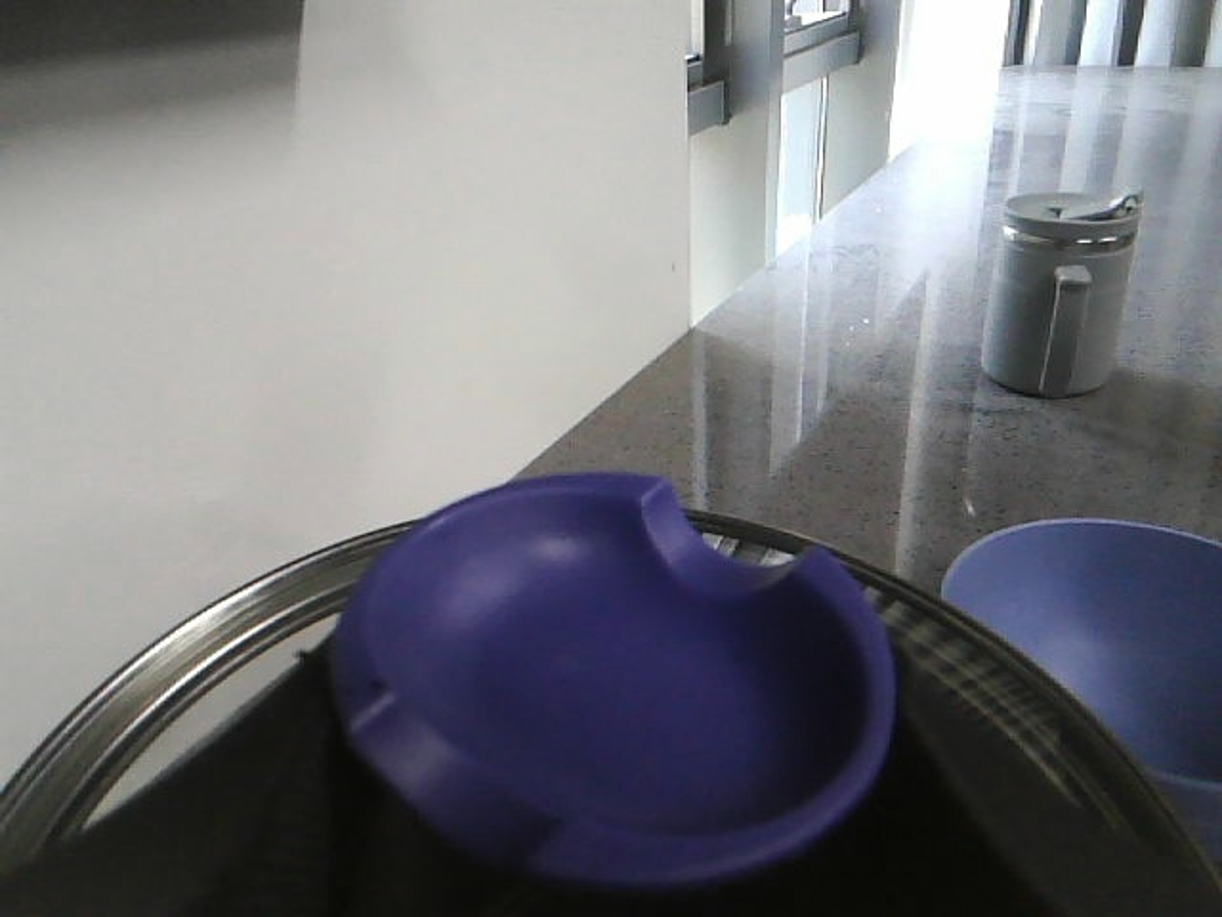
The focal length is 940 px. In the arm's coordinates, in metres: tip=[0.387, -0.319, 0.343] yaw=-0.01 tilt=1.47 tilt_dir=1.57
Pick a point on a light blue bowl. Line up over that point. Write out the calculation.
Light blue bowl: at (1114, 602)
Where the gripper would land: (608, 688)
Gap right in the image ≈ 0.206 m
Gap up in the image ≈ 0.242 m
Image right, in the arm's axes = (cos(yaw), sin(yaw)) = (cos(-0.01), sin(-0.01)) = (1.000, -0.010)
Image up, in the arm's axes = (-sin(yaw), cos(yaw)) = (0.010, 1.000)
Move = gap right · image right + gap up · image up = 0.206 · (1.000, -0.010) + 0.242 · (0.010, 1.000) = (0.208, 0.240) m
Goal = tip + move = (0.387, -0.319) + (0.208, 0.240) = (0.595, -0.079) m
Length of the move = √(0.208² + 0.240²) = 0.318 m
Already lined up (within 0.02 m)? 0.318 ≥ 0.02, so no
